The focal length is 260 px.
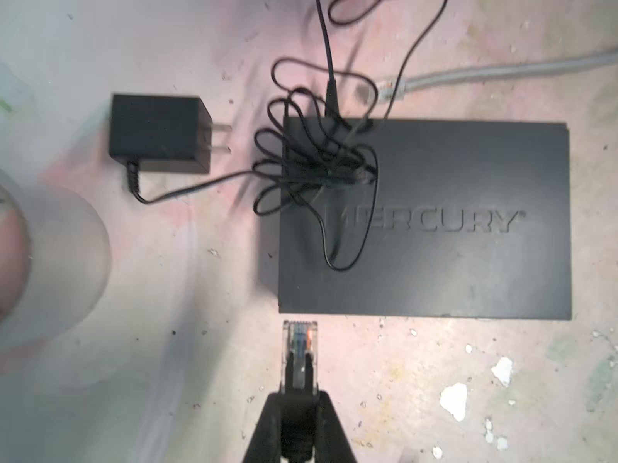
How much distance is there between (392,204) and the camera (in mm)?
150

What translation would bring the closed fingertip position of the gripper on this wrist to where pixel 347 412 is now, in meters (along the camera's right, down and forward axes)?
(0.030, 0.049, 0.068)

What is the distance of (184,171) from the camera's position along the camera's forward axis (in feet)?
0.537

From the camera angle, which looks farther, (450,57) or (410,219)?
(450,57)

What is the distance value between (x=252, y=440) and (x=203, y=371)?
10.7cm

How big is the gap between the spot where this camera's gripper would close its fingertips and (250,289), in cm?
8.3

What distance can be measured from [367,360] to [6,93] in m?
0.287

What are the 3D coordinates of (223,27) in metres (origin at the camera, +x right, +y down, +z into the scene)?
(-0.058, -0.127, 0.182)

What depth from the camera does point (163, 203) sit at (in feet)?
0.544

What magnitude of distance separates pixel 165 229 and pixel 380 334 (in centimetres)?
15.2

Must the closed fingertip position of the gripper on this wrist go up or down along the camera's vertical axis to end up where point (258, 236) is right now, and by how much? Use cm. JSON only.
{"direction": "up", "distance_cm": 5.4}

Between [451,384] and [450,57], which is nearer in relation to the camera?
[451,384]

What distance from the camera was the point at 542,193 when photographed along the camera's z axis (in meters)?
0.156

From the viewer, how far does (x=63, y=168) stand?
16.5 centimetres

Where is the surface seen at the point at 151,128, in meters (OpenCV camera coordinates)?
(-0.088, -0.053, 0.145)

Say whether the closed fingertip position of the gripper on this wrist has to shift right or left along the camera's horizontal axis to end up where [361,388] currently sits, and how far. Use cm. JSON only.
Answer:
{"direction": "right", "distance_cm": 3.8}

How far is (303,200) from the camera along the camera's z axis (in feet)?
0.475

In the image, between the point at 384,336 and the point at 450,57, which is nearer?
the point at 384,336

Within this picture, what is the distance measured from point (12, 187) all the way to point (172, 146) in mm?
74

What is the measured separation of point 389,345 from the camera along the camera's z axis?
16.4 cm

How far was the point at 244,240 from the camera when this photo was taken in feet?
0.545

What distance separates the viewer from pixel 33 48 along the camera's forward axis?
17.4 cm

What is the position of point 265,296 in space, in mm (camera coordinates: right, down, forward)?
(-28, 40, 163)

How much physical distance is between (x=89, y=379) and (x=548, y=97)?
13.58 inches

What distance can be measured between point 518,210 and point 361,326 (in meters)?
0.109
